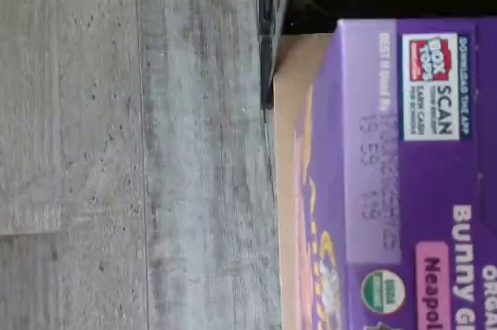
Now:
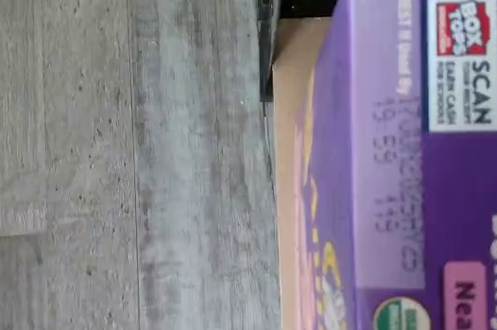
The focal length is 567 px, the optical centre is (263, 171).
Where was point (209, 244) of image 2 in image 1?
[213, 242]
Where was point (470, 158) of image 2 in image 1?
[435, 161]
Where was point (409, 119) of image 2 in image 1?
[388, 130]
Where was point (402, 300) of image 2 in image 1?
[383, 272]
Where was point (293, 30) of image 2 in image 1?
[292, 45]
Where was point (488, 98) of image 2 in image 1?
[449, 114]
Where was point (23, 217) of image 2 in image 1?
[39, 216]
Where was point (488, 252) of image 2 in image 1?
[450, 234]
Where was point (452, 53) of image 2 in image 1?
[421, 79]
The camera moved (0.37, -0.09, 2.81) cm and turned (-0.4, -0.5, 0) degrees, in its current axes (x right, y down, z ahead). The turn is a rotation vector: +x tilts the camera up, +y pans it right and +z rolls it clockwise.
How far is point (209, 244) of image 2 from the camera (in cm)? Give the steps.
In image 1: (213, 242)
Lens distortion: small
Corrected for the turn = (213, 242) rotated by (0.4, 0.5, 0) degrees = (218, 238)
Disparity in x = 218 − 209 = 9 px, too small to triangulate
Depth ≈ 37.3 cm
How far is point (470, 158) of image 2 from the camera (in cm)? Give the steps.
In image 1: (435, 161)
Lens distortion: small
Corrected for the turn = (435, 161) rotated by (0.4, 0.5, 0) degrees = (440, 157)
Disparity in x = 440 − 470 = -30 px
Pixels from centre = 440 − 263 = 177 px
Depth = (focal length × move right − pixels from centre × move ahead) / disparity = (567 × 0.37 − 177 × 2.81) / (-30) = (209.79 − 497.37) / (-30) = -287.58 / (-30) = 9.6 cm
